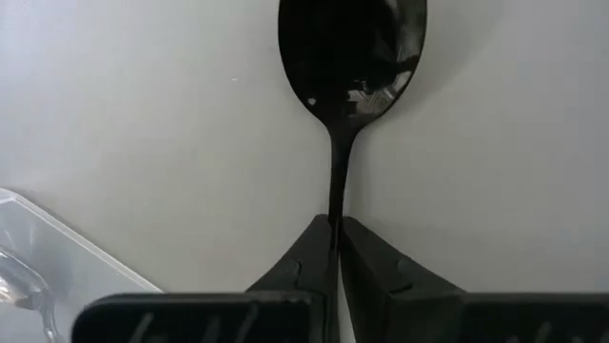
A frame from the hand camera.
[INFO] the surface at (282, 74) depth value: 9.4 cm
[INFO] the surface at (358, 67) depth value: 8.7 cm
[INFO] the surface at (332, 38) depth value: 8.6 cm
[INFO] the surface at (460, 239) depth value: 10.1 cm
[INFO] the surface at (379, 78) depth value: 8.7 cm
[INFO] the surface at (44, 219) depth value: 12.8 cm
